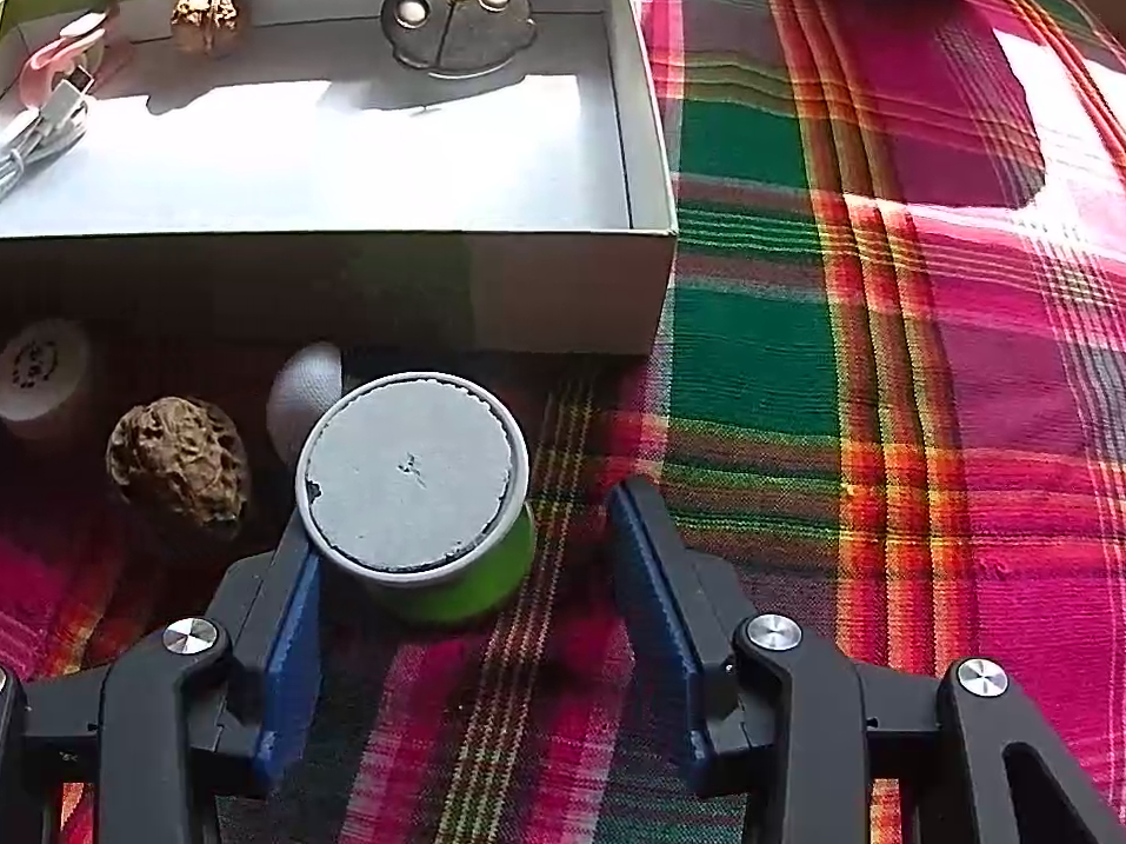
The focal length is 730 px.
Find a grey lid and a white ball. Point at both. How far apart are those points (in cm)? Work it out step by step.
Grey lid: pixel (413, 491), depth ≈ 10.0 cm
White ball: pixel (307, 384), depth ≈ 12.1 cm
Offset in the image plane ≈ 2.4 cm
Depth offset = 12.1 − 10.0 = 2.1 cm
Distance = √(offset in the image plane² + depth offset²) = √(2.4² + 2.1²) = 3.2 cm
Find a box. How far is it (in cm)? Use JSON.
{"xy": [242, 257], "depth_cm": 13.1}
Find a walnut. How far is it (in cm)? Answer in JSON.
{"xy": [204, 10], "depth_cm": 21.7}
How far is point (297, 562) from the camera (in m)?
0.095
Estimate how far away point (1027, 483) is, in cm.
12.0
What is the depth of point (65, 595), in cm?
12.1
